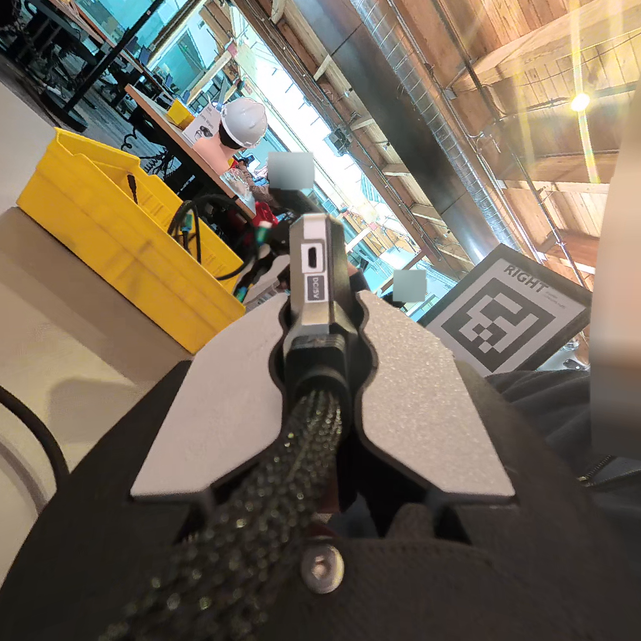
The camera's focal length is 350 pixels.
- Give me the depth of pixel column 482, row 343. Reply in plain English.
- The distance from the camera to pixel column 482, row 343 is 69.6 centimetres.
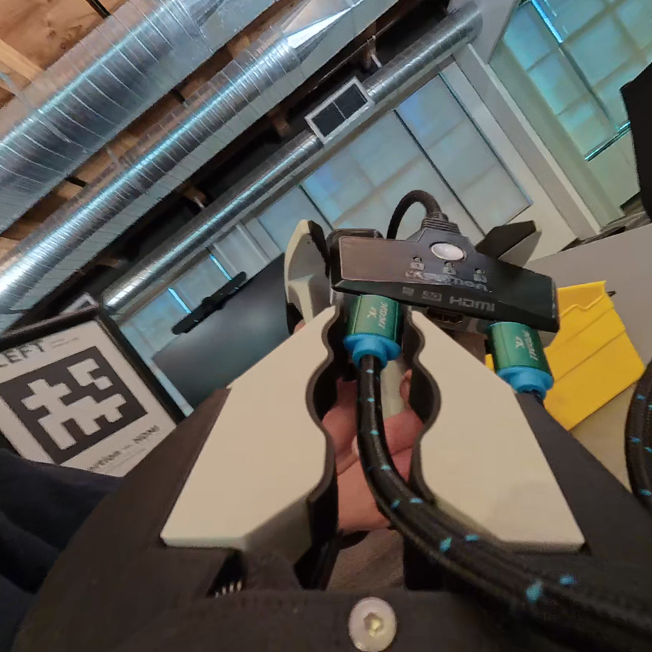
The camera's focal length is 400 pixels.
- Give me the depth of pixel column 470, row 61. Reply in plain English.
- The distance from the camera to pixel column 470, row 61 is 478.1 centimetres.
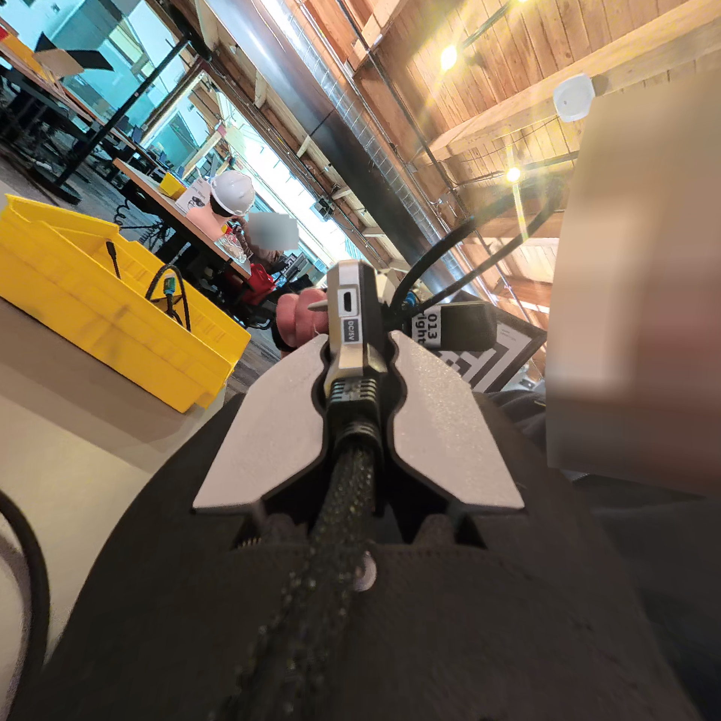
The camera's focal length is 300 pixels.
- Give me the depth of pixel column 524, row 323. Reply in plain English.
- The distance from the camera to pixel column 524, row 323 is 66.5 centimetres.
